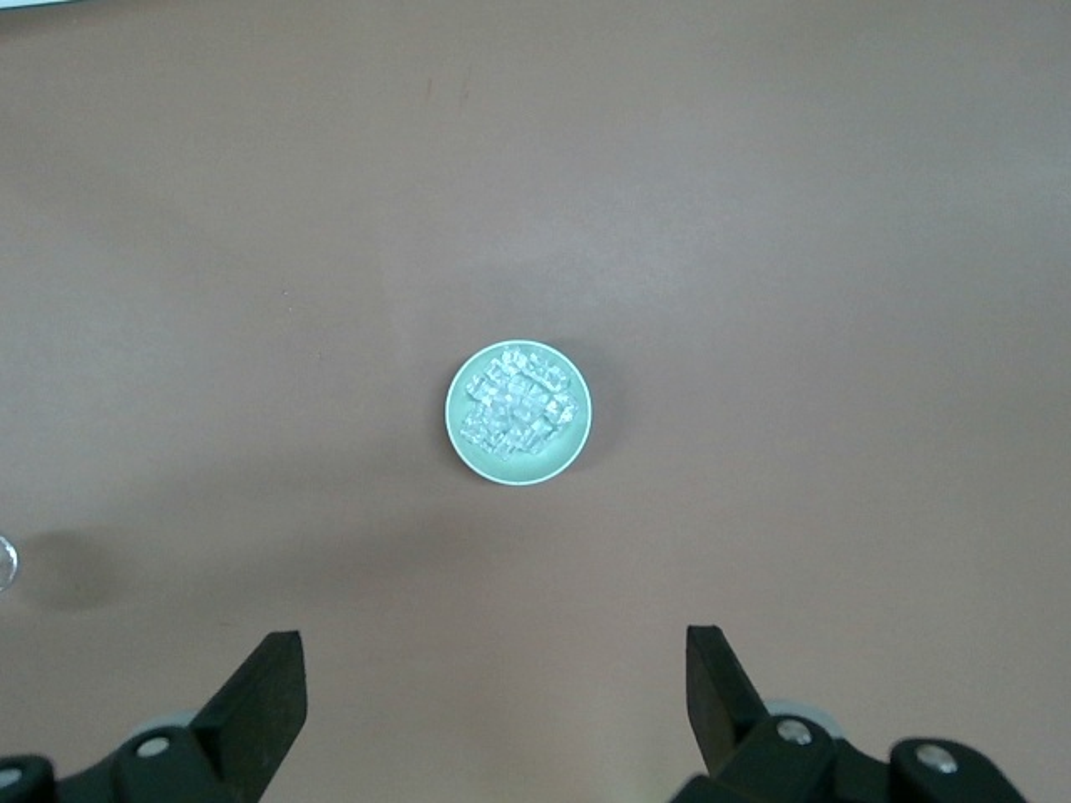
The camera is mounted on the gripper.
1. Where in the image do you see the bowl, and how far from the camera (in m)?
column 456, row 420, 0.610 meters
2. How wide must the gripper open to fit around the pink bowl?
can't see any pink bowl
